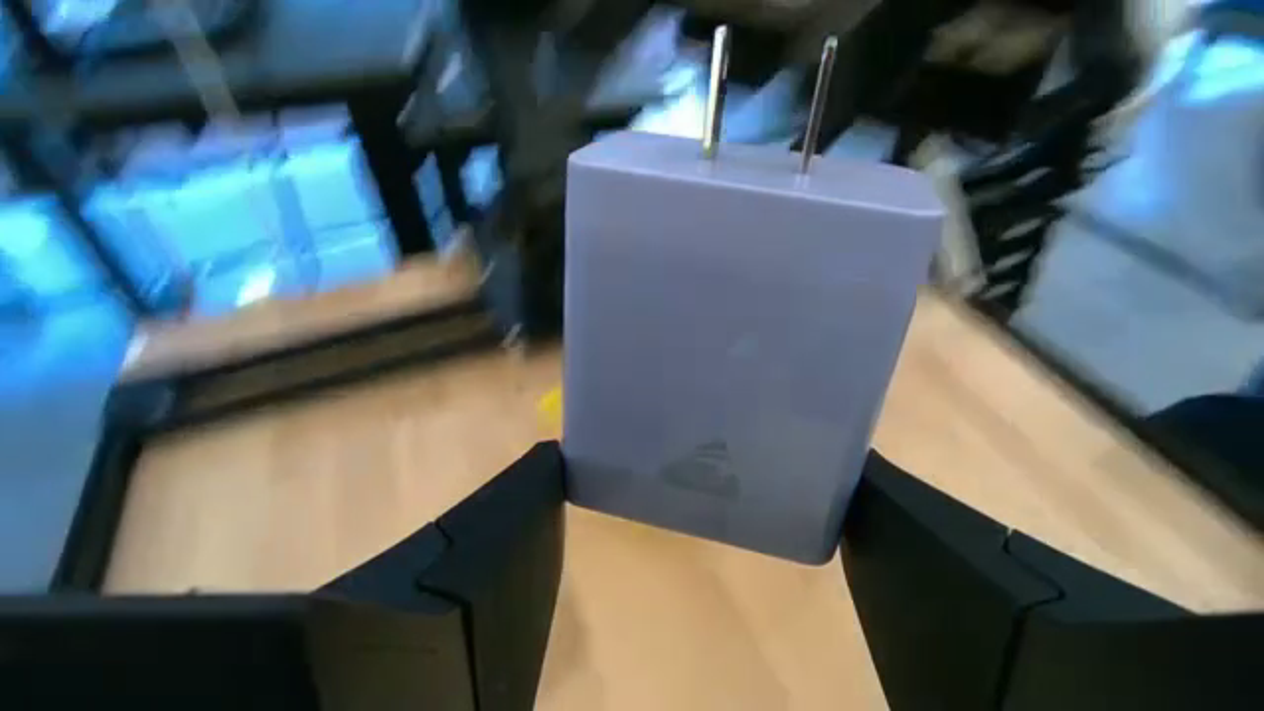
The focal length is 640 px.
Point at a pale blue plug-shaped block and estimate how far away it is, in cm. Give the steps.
Pixel: (747, 265)
Opposite edges: (566, 318), (891, 371)
Apparent size = √((891 - 566)² + (371 - 318)²) = 329 px
Real size ≈ 4.3 cm
Depth = focal length · real size / apparent size = 640 · 4.3 / 329 = 8.4 cm
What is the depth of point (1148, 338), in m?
1.81
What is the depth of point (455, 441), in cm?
50.2
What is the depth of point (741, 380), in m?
0.08
